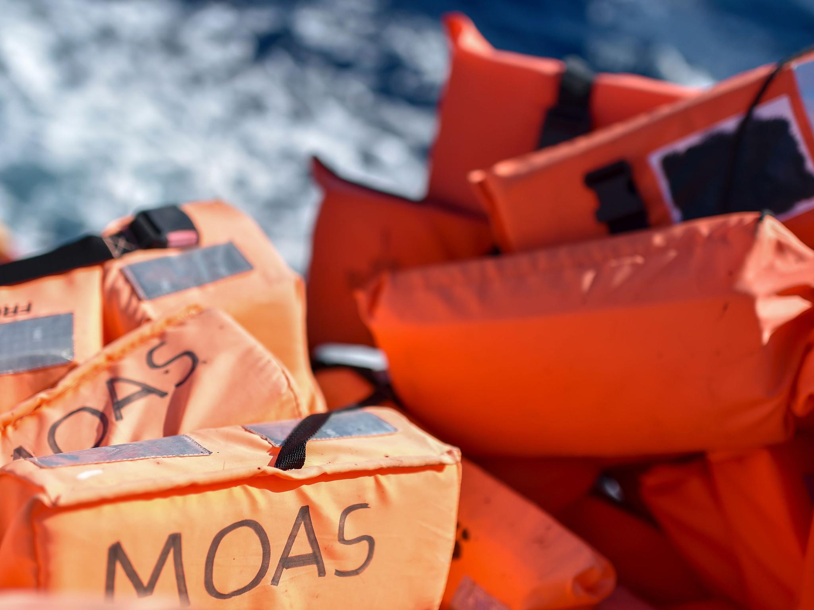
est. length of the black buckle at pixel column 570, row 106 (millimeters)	75
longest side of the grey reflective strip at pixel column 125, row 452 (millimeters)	97
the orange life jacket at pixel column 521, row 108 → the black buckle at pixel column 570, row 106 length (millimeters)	48
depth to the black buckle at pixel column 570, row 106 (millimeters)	787
